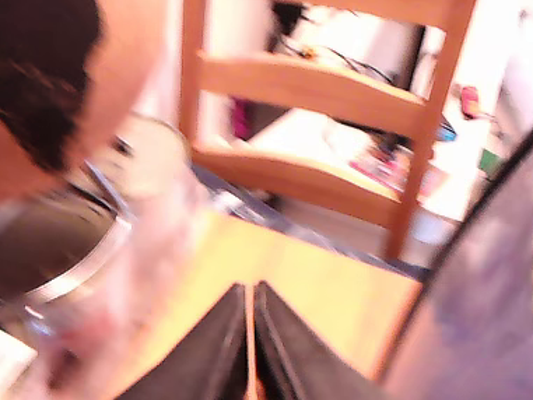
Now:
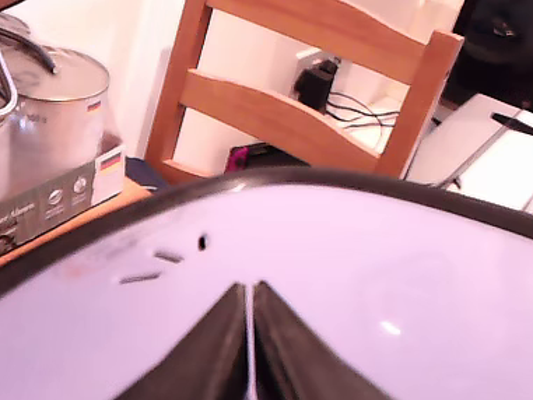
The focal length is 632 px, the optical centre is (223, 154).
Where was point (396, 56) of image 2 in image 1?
[424, 3]
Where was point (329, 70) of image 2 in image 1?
out of view
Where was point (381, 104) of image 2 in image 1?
out of view
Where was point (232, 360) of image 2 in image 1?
on the gripper
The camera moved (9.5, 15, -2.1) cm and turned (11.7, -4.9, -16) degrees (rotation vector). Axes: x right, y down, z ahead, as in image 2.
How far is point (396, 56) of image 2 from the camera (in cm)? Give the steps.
Same point in image 1: (424, 3)
Lens distortion: small
Without the rotation = (424, 3) rotated by (-11.7, 4.9, 16) degrees = (497, 200)
Parallax in y = 200 − 56 = 144 px
Pixels from centre = 200 − 154 = 46 px
Depth = (focal length × move down − pixels from centre × move ahead) ÷ parallax = (632 × 15 − 46 × (-2.1)) ÷ 144 = (9480 − (-96.6)) ÷ 144 = 9576.6 ÷ 144 = 66.5 cm
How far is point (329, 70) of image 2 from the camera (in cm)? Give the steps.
Same point in image 1: out of view, so can't triangulate
Estimated depth ≈ 127.6 cm
